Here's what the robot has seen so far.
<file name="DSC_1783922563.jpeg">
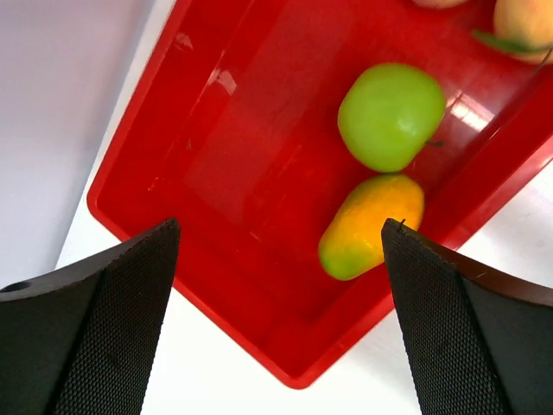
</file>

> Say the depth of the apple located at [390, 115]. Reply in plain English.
The camera sees the apple located at [390, 115] at a depth of 0.239m.
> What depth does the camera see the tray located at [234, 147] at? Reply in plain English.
The z-distance from the camera to the tray located at [234, 147] is 0.355m.
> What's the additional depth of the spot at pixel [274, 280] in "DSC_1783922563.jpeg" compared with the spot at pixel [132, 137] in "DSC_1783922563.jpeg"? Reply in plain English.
With the spot at pixel [132, 137] in "DSC_1783922563.jpeg" set to zero depth, the spot at pixel [274, 280] in "DSC_1783922563.jpeg" sits at 0.058m.
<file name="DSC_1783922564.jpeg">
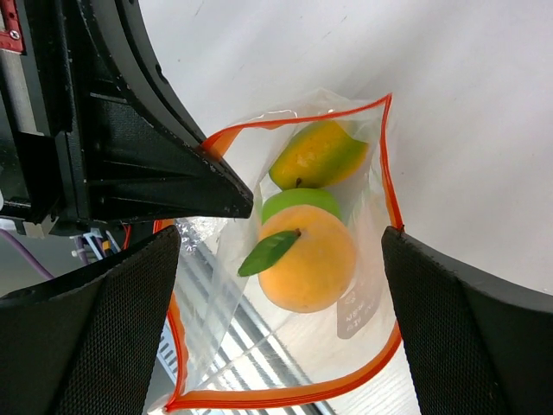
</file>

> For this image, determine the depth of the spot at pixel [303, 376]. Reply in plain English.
Looking through the camera, the spot at pixel [303, 376] is about 0.376m away.
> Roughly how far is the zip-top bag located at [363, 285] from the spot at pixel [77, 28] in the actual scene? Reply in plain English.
The distance of the zip-top bag located at [363, 285] from the spot at pixel [77, 28] is about 0.328m.
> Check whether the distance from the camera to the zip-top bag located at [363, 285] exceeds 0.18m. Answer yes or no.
Yes.
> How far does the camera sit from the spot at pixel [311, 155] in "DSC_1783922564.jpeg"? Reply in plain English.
Measured from the camera, the spot at pixel [311, 155] in "DSC_1783922564.jpeg" is 0.326m away.
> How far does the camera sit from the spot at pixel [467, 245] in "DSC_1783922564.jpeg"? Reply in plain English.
The estimated depth of the spot at pixel [467, 245] in "DSC_1783922564.jpeg" from the camera is 0.332m.
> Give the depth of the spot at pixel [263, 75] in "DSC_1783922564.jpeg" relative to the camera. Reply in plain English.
In camera coordinates, the spot at pixel [263, 75] in "DSC_1783922564.jpeg" has a depth of 0.427m.
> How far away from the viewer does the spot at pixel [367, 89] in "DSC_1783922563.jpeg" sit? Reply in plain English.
Judging by eye, the spot at pixel [367, 89] in "DSC_1783922563.jpeg" is 0.246m from the camera.
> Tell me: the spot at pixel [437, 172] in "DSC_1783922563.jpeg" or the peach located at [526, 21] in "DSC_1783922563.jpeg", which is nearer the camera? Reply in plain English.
For the spot at pixel [437, 172] in "DSC_1783922563.jpeg" versus the peach located at [526, 21] in "DSC_1783922563.jpeg", closer to the camera is the peach located at [526, 21] in "DSC_1783922563.jpeg".
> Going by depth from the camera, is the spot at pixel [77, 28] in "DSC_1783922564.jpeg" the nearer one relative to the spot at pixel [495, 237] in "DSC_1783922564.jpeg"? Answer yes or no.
Yes.
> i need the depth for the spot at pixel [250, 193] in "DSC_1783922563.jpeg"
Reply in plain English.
The z-distance from the camera to the spot at pixel [250, 193] in "DSC_1783922563.jpeg" is 0.361m.
